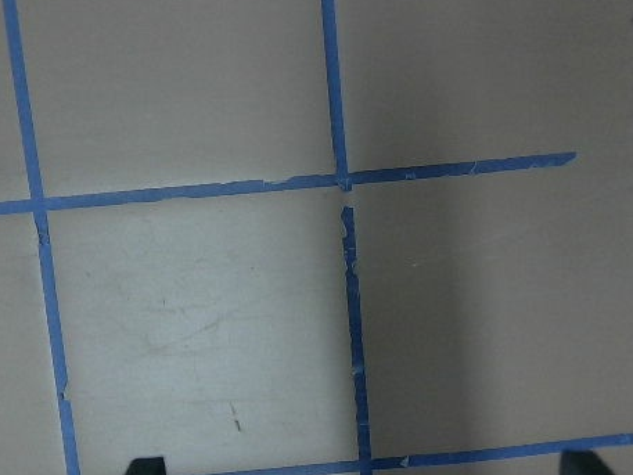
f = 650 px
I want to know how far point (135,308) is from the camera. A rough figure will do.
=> 52 centimeters
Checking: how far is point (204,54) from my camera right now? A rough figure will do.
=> 49 centimeters
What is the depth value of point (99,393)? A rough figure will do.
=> 53 centimeters
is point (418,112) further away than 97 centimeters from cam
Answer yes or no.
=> no
